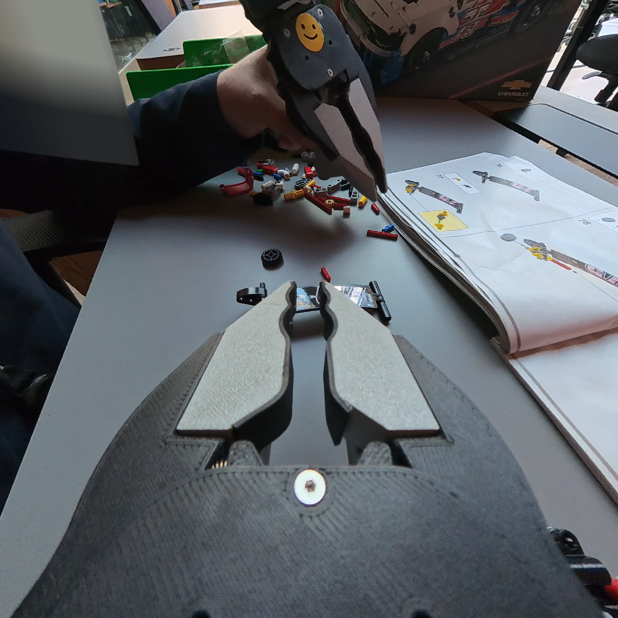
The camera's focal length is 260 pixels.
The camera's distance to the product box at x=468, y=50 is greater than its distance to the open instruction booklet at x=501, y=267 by 9 inches.
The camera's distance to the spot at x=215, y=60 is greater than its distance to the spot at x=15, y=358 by 11 inches.
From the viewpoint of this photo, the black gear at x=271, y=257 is 10 inches away.
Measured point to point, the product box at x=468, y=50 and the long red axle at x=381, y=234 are 17 inches apart.
